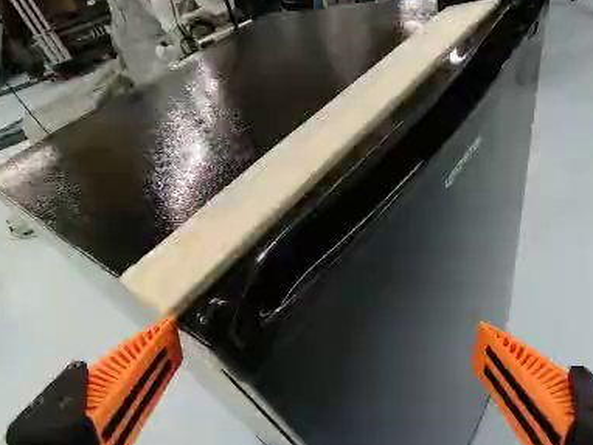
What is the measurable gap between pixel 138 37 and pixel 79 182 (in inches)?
116.32

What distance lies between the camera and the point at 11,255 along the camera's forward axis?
2.116m

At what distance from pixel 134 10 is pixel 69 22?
3212mm

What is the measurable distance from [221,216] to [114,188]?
0.407 ft

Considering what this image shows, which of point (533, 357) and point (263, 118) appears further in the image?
point (263, 118)

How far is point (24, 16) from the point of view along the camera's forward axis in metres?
4.737

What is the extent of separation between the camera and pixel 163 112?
0.402m

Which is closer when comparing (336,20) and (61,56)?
(336,20)

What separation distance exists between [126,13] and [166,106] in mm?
2774

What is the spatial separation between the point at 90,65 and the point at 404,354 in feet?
20.308

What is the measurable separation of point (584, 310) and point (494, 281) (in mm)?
597

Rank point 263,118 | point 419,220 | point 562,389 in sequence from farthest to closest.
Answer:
point 263,118 → point 419,220 → point 562,389

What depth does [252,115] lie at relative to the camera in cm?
32.5

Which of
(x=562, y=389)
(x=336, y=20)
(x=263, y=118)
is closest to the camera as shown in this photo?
(x=562, y=389)

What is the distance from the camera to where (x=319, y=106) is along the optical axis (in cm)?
29.9

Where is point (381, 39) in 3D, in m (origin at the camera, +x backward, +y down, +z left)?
(-0.375, -0.182, -0.086)

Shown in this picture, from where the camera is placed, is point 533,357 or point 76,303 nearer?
point 533,357

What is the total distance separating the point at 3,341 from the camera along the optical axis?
1.555 meters

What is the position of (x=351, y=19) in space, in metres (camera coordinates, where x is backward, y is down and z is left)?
(-0.463, -0.248, -0.069)

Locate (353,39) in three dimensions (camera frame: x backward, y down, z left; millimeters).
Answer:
(-401, -194, -62)

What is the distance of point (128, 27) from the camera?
2.818m

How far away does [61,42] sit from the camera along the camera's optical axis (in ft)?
16.628

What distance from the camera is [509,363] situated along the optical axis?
5.37 inches
